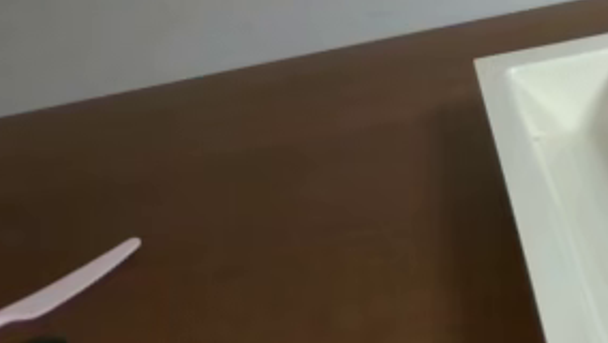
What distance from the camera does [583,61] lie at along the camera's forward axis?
38.8 centimetres

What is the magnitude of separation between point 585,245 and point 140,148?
1.169ft

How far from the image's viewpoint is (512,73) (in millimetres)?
398

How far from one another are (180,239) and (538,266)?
247 millimetres

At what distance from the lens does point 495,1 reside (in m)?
0.58

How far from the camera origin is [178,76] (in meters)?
0.66

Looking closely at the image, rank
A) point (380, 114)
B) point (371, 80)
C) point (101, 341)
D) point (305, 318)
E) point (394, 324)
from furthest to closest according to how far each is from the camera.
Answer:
point (371, 80) > point (380, 114) > point (101, 341) > point (305, 318) > point (394, 324)

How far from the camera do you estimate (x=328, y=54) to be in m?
0.61

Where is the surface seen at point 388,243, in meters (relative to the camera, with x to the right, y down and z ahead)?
(0.047, 0.039, 0.382)

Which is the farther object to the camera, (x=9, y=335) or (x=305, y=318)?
(x=9, y=335)

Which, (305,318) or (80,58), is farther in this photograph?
(80,58)

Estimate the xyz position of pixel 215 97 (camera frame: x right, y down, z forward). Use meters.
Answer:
(-0.073, -0.064, 0.608)

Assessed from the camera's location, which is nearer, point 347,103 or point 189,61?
point 347,103

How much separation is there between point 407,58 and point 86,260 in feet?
0.93

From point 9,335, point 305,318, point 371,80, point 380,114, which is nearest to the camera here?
point 305,318

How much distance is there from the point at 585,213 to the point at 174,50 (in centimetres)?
41.7

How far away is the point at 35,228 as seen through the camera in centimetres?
51.0

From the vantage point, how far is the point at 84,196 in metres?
0.53

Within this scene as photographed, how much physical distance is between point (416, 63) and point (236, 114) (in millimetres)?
150

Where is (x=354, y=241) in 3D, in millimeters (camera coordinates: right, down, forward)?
(30, 39, 393)

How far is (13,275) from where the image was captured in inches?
18.45

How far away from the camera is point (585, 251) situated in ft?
1.07

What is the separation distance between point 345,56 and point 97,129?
0.22 meters
